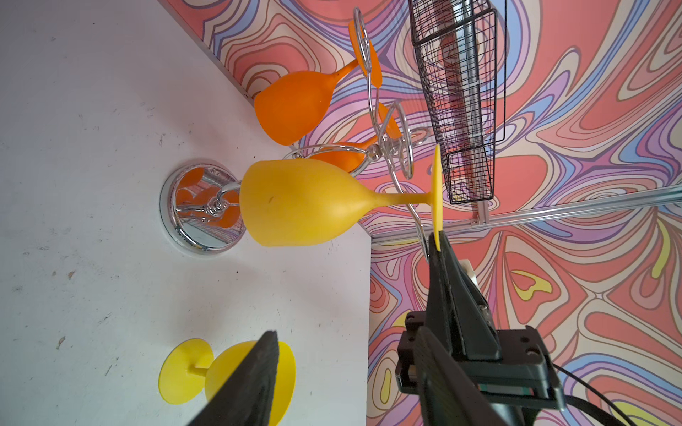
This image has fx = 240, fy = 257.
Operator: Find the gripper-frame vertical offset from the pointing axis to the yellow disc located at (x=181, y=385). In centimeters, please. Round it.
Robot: Down by 27 cm.
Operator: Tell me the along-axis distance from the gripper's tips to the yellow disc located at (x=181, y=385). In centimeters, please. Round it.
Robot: ~14 cm.
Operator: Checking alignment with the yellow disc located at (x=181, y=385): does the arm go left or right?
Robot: Left.
